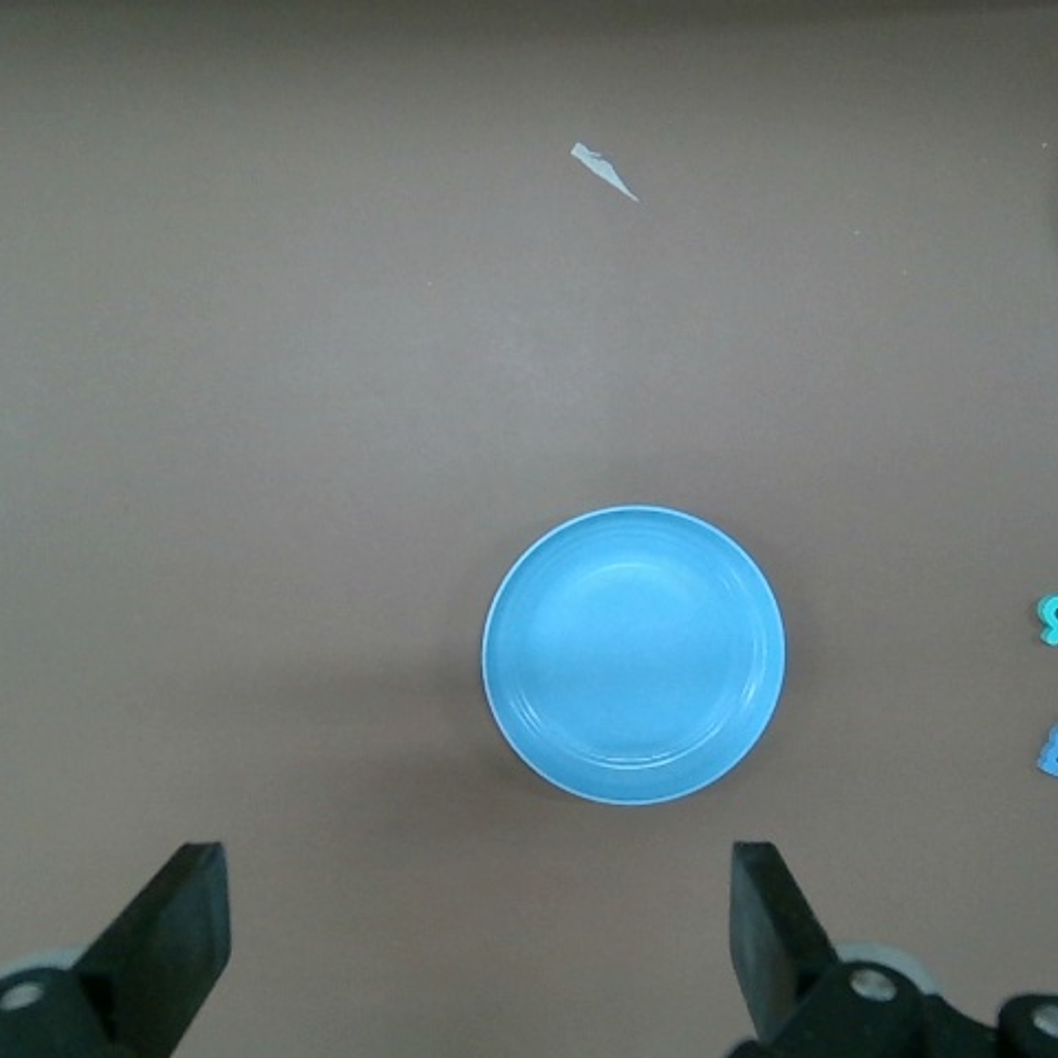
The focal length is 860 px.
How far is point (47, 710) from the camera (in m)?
0.574
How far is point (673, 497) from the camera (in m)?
0.572
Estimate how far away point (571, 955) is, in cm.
59.1
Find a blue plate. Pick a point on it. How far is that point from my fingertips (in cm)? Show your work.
Where the fingertips would meet: at (482, 861), depth ≈ 16.4 cm
Blue plate: at (633, 629), depth ≈ 57.2 cm
Forward = object depth - fingertip depth = 57.2 - 16.4 = 40.8 cm
Right of the fingertips ≈ 7.6 cm
Down from the fingertips ≈ -0.2 cm
Total distance = sqrt(forward^2 + right^2 + down^2) = sqrt(40.8^2 + 7.6^2 + (-0.2)^2) = 41.5 cm
